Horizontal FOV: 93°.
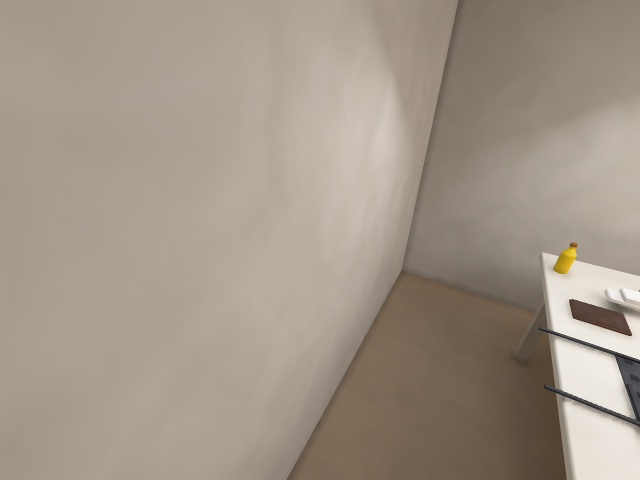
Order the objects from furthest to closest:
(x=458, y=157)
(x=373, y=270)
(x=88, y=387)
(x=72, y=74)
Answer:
(x=458, y=157)
(x=373, y=270)
(x=88, y=387)
(x=72, y=74)

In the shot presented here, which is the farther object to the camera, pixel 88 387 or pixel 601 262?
pixel 601 262

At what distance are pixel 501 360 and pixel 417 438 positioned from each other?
0.894 metres

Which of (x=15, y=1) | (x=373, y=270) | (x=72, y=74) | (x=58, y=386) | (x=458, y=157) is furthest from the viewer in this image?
(x=458, y=157)

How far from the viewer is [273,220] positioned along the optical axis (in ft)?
2.469

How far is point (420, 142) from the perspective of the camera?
208.5 centimetres

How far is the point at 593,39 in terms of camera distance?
5.568 feet

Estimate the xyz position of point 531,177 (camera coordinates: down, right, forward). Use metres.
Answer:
(-0.437, 1.479, 2.125)

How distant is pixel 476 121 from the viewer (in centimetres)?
213.7

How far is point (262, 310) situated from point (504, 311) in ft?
8.003

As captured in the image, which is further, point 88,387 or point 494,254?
point 494,254

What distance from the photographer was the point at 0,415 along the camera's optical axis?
0.358 metres

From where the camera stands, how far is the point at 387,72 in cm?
116.2

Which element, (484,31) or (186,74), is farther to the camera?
(484,31)

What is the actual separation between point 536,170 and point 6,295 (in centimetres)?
259.9

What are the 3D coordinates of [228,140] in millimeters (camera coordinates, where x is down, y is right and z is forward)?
(-180, -166, 551)

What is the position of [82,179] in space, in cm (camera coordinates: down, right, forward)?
(-7.3, -28.5, 36.5)

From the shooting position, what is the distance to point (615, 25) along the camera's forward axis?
163.6 cm

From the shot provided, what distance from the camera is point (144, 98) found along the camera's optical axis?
0.402m

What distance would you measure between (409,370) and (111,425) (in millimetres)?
1879

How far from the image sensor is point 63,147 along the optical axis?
13.38 inches

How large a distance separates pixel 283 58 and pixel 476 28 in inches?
76.16

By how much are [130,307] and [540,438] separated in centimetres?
218.1
